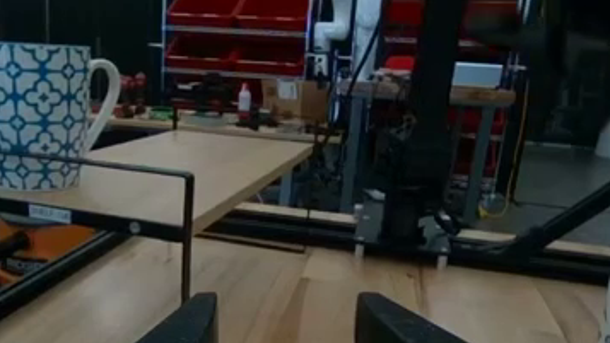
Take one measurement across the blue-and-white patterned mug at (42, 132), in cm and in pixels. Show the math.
Actual size ≈ 10.2 cm
Edge pixels: (40, 187), (46, 44)
Size in the image = √((46 − 40)² + (187 − 44)²) = 143 px
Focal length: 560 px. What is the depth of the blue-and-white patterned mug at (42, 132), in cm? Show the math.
Distance = focal length × actual size / size in the image = 560 × 10.2 / 143 = 39.9 cm
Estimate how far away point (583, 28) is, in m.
0.39
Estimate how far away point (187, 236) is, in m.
0.35
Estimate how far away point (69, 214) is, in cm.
37.3
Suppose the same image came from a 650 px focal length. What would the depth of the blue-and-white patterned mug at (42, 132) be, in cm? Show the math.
Distance = focal length × actual size / size in the image = 650 × 10.2 / 143 = 46.4 cm
